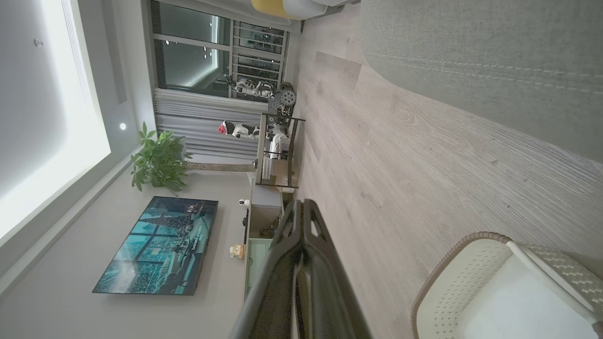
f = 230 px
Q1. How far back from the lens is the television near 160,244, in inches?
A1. 87.3 inches.

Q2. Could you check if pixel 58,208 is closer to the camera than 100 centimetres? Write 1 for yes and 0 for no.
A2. 0

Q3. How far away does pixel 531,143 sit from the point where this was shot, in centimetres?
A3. 42.5 centimetres.

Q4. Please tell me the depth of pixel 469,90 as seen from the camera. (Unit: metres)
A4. 0.267 metres.

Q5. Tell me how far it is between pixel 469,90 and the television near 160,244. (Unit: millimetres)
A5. 2599 millimetres.

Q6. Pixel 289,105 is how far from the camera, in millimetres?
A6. 3294 millimetres.

